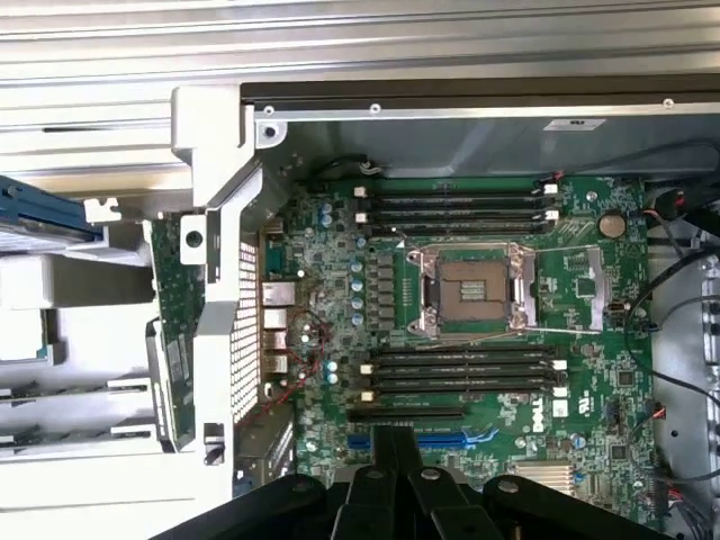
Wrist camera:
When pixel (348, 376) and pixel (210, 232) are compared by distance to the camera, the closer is pixel (210, 232).
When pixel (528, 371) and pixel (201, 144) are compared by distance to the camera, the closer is pixel (201, 144).
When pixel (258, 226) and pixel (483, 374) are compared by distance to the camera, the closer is pixel (258, 226).
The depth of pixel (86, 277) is 10.4 inches.
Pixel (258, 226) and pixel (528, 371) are 9.2 inches apart.
